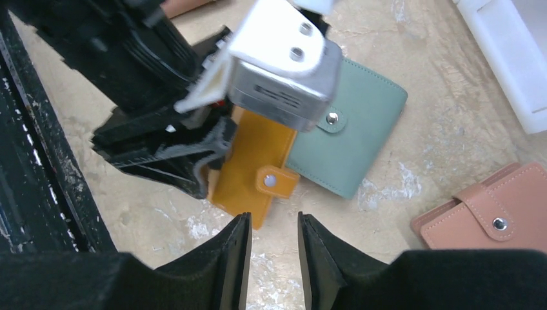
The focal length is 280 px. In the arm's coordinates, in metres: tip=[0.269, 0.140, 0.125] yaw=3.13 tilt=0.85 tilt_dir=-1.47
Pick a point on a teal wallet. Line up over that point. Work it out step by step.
Teal wallet: at (351, 145)
Spot straight below the gripper: (290, 210)
Gap right in the image ≈ 0.053 m
Gap up in the image ≈ 0.055 m
Image right, in the arm's axes = (cos(yaw), sin(yaw)) = (cos(3.13), sin(3.13)) = (-1.000, 0.012)
Image up, in the arm's axes = (-sin(yaw), cos(yaw)) = (-0.012, -1.000)
Move = gap right × image right + gap up × image up = 0.053 × (-1.000, 0.012) + 0.055 × (-0.012, -1.000) = (-0.054, -0.054) m
Goal = tip + move = (0.269, 0.140) + (-0.054, -0.054) = (0.215, 0.086) m
Distance to move = √((-0.054)² + (-0.054)²) = 0.076 m
Lined up before the move (within 0.02 m)? 0.076 ≥ 0.02, so no
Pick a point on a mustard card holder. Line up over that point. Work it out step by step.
Mustard card holder: at (249, 171)
Spot straight below the gripper: (290, 210)
Gap right in the image ≈ -0.032 m
Gap up in the image ≈ 0.035 m
Image right, in the arm's axes = (cos(yaw), sin(yaw)) = (cos(3.13), sin(3.13)) = (-1.000, 0.012)
Image up, in the arm's axes = (-sin(yaw), cos(yaw)) = (-0.012, -1.000)
Move = gap right × image right + gap up × image up = -0.032 × (-1.000, 0.012) + 0.035 × (-0.012, -1.000) = (0.032, -0.035) m
Goal = tip + move = (0.269, 0.140) + (0.032, -0.035) = (0.301, 0.105) m
Distance to move = √(0.032² + (-0.035)²) = 0.047 m
Lined up before the move (within 0.02 m)? 0.047 ≥ 0.02, so no
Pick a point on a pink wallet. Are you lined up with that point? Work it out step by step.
Pink wallet: at (480, 216)
Spot straight below the gripper: (290, 210)
Gap right in the image ≈ 0.150 m
Gap up in the image ≈ -0.003 m
Image right, in the arm's axes = (cos(yaw), sin(yaw)) = (cos(3.13), sin(3.13)) = (-1.000, 0.012)
Image up, in the arm's axes = (-sin(yaw), cos(yaw)) = (-0.012, -1.000)
Move = gap right × image right + gap up × image up = 0.150 × (-1.000, 0.012) + (-0.003) × (-0.012, -1.000) = (-0.150, 0.005) m
Goal = tip + move = (0.269, 0.140) + (-0.150, 0.005) = (0.119, 0.145) m
Distance to move = √((-0.150)² + 0.005²) = 0.150 m
Lined up (within 0.02 m)? 0.150 ≥ 0.02, so no
